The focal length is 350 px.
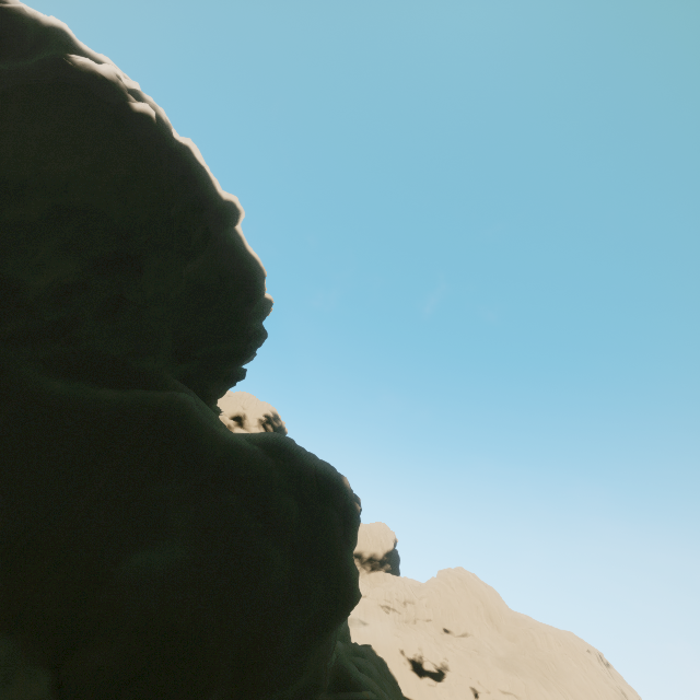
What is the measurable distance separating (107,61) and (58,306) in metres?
17.5

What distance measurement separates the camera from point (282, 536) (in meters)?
20.1

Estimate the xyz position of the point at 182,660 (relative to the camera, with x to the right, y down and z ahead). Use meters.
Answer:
(-6.63, 12.24, 13.82)

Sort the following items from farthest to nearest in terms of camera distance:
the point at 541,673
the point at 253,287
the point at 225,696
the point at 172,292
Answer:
the point at 541,673
the point at 253,287
the point at 172,292
the point at 225,696

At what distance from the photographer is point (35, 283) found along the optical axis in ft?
72.6

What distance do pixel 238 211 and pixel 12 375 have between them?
71.9 feet

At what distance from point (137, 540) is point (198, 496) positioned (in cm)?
344

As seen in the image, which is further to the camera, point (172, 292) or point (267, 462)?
point (172, 292)

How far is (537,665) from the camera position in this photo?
174ft

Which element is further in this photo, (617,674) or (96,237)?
(617,674)

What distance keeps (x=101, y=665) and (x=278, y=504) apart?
9873 millimetres

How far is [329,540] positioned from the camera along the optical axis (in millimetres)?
21781

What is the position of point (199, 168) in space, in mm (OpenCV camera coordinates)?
(-12615, -15184, 29359)

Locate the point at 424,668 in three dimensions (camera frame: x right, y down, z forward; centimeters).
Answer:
(1166, 4962, 5447)

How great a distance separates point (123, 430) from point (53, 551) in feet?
20.8

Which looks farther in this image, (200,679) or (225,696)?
(225,696)

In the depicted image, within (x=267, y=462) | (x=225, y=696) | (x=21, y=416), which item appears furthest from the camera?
(x=267, y=462)

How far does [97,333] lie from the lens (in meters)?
23.6

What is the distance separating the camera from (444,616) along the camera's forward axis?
63.2 m

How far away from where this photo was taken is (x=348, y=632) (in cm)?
3922

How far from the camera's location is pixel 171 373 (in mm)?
30484

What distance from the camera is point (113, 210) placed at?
23.2 metres

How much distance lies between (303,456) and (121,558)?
1395cm
